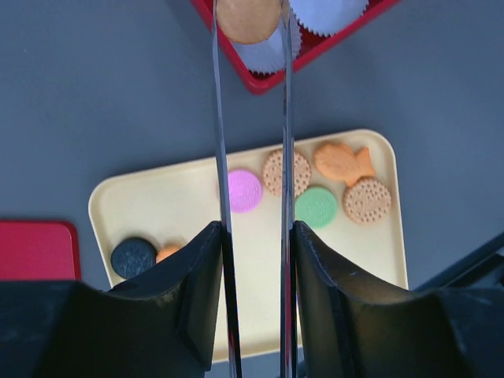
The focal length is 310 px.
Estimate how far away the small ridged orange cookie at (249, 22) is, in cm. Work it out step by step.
Physical span ≈ 3.0 cm
Edge pixels: (217, 22), (278, 22)
Span in pixels = 278 − 217 = 61 px
Distance = focal length × physical span ÷ span in pixels = 310 × 3.0 ÷ 61 = 15.2 cm
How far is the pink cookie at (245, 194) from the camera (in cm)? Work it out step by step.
Physical span ≈ 4.3 cm
Edge pixels: (245, 170), (245, 212)
Span in pixels = 212 − 170 = 42 px
Distance = focal length × physical span ÷ span in pixels = 310 × 4.3 ÷ 42 = 31.7 cm
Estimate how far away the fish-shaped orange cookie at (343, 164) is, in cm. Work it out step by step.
Physical span ≈ 3.3 cm
Edge pixels: (342, 180), (346, 146)
Span in pixels = √((346 − 342)² + (180 − 146)²) = 34 px
Distance = focal length × physical span ÷ span in pixels = 310 × 3.3 ÷ 34 = 30.1 cm
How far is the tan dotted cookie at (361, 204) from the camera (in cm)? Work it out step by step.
Physical span ≈ 4.7 cm
Edge pixels: (347, 214), (387, 189)
Span in pixels = √((387 − 347)² + (214 − 189)²) = 47 px
Distance = focal length × physical span ÷ span in pixels = 310 × 4.7 ÷ 47 = 31.0 cm
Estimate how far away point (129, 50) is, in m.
0.290
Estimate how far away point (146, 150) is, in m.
0.308
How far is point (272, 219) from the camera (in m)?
0.323
